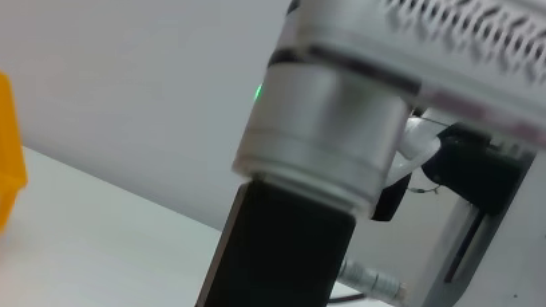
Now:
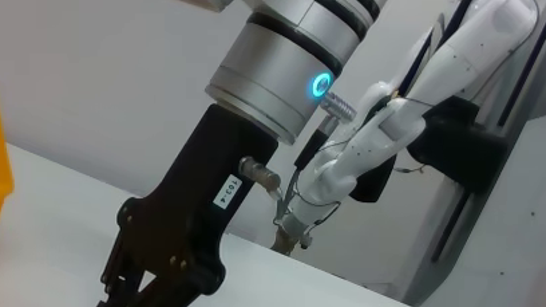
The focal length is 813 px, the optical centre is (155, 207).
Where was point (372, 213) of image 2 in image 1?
[387, 233]
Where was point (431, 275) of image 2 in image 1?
[444, 295]
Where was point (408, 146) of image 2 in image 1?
[423, 166]
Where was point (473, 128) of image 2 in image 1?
[488, 149]
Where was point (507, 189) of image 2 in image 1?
[522, 211]
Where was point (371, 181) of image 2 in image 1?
[385, 200]
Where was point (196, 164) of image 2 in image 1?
moved
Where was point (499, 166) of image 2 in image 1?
[514, 188]
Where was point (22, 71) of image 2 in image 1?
[39, 77]
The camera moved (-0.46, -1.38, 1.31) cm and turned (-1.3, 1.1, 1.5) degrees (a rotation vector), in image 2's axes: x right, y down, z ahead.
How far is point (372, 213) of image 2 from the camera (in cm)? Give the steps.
Match in image 1: (387, 233)
Lens distortion: small
With the camera's turn undone = (387, 233) rotated by (1.3, -1.1, -1.5) degrees = (370, 209)
Shift in y = 209 - 213 = -4 px, too small to triangulate
Depth by eye ≈ 257.8 cm
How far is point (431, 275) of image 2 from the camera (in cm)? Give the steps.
Match in image 1: (444, 295)
Lens distortion: small
With the camera's turn undone = (444, 295) rotated by (1.3, -1.1, -1.5) degrees = (428, 269)
Shift in y = 269 - 275 = -6 px, too small to triangulate
Depth by eye ≈ 210.6 cm
